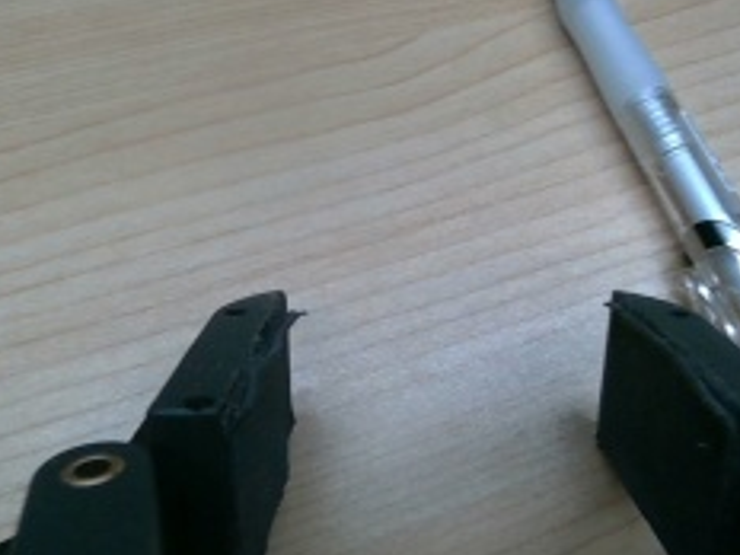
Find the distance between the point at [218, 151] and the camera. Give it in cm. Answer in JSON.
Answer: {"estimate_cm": 14.3}
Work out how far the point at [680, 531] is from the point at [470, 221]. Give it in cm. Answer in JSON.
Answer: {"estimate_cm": 7.1}
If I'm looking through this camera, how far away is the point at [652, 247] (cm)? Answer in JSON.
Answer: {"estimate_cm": 12.7}
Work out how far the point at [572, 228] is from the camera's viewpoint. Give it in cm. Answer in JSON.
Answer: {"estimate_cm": 13.0}
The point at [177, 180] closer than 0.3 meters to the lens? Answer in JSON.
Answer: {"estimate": true}
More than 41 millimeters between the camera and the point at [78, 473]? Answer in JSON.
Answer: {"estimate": true}
